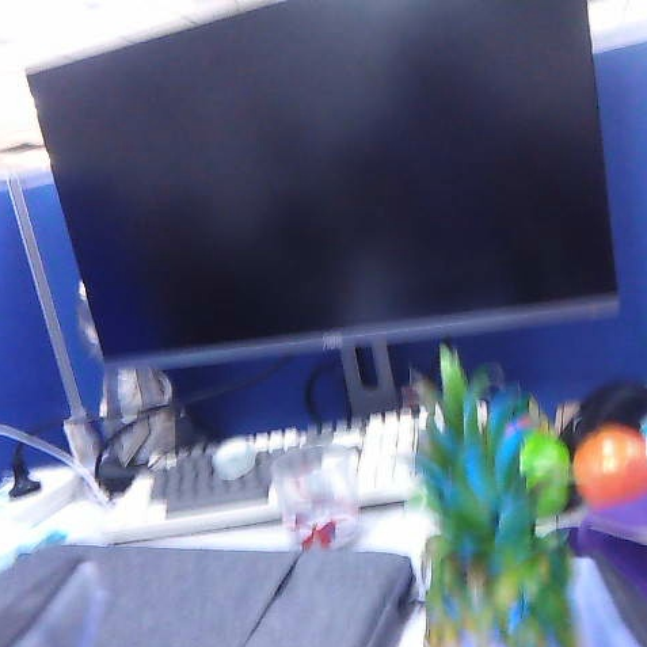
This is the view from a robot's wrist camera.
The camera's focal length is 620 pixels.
Is the pineapple within a radius of 20 cm around the gripper fingertips? Reply YES or NO.

NO

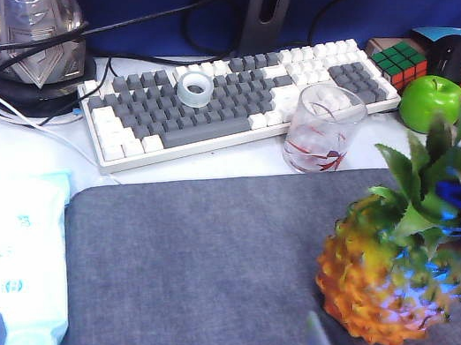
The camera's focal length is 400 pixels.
Is the pineapple within a radius of 10 cm around the gripper fingertips? Reply YES or NO.

NO

